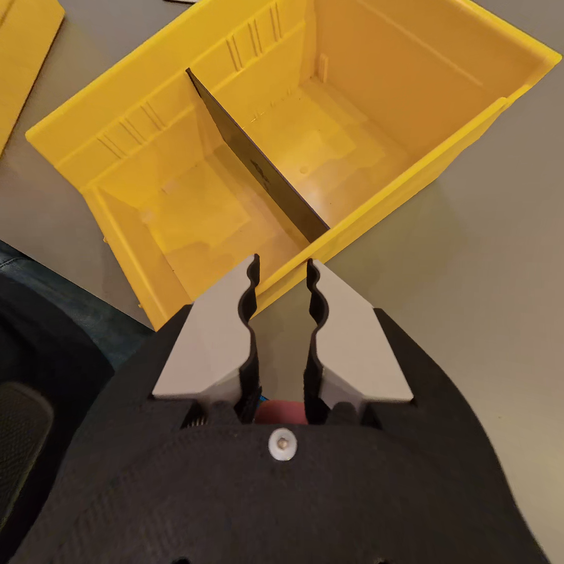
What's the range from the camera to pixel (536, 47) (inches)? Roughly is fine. 5
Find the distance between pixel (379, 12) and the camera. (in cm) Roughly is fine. 18
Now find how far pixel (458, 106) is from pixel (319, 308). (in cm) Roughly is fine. 19
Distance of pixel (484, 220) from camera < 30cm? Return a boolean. true
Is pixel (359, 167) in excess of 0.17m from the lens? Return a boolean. true
